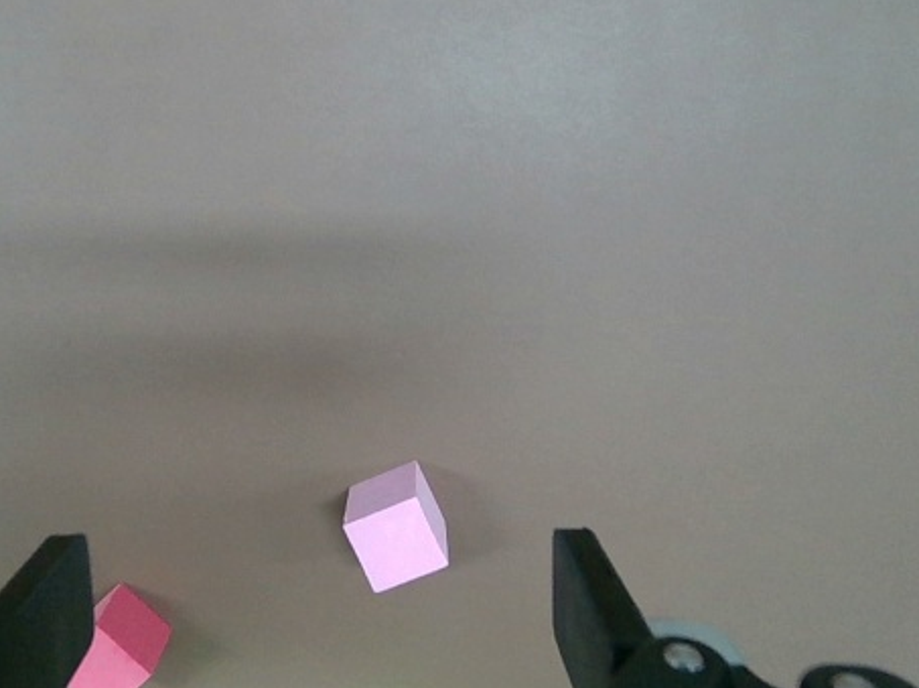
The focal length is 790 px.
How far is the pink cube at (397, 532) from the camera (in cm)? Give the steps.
Physical span ≈ 8.2 cm
Edges: (374, 477), (416, 578)
Apparent span = √((416 - 374)² + (578 - 477)²) = 109 px
Depth = focal length × physical span / apparent span = 790 × 8.2 / 109 = 59.4 cm
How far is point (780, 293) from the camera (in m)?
0.595
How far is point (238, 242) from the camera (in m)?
0.608
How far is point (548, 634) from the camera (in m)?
0.648
